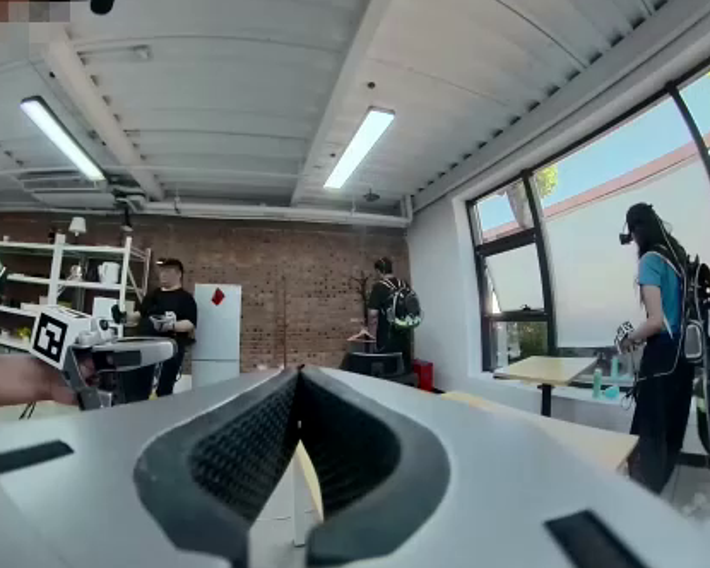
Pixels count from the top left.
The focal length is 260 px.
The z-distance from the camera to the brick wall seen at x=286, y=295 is 3.030 m.
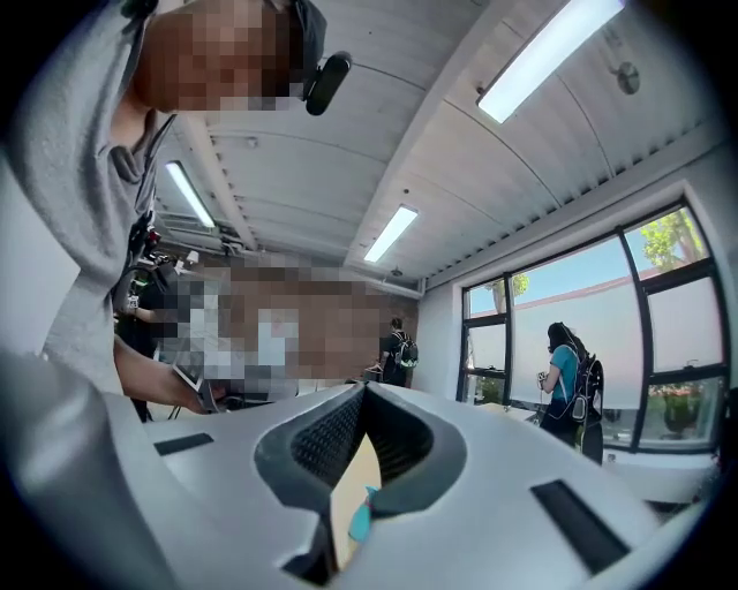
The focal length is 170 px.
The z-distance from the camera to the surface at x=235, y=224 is 2.015 m.
